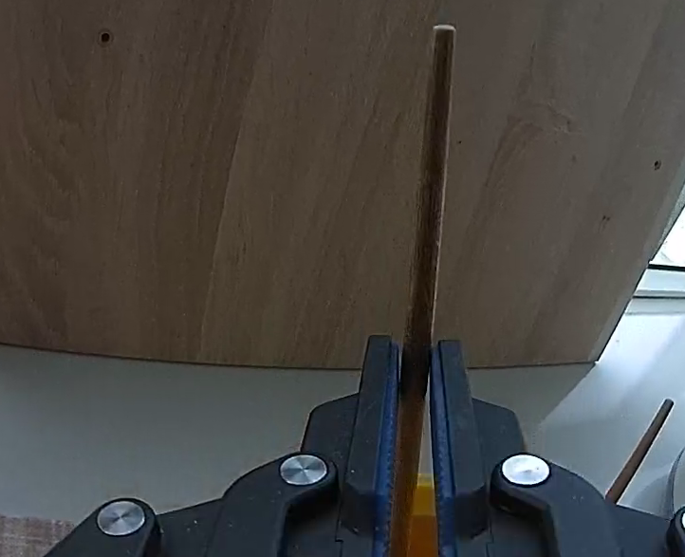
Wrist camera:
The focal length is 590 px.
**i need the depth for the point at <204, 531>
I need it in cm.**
About 8 cm.

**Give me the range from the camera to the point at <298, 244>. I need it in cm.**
About 37 cm.

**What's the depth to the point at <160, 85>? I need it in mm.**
About 291 mm.

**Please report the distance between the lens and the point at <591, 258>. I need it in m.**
About 0.46 m.

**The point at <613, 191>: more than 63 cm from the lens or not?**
Nope.

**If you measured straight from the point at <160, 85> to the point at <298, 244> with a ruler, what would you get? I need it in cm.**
About 13 cm.

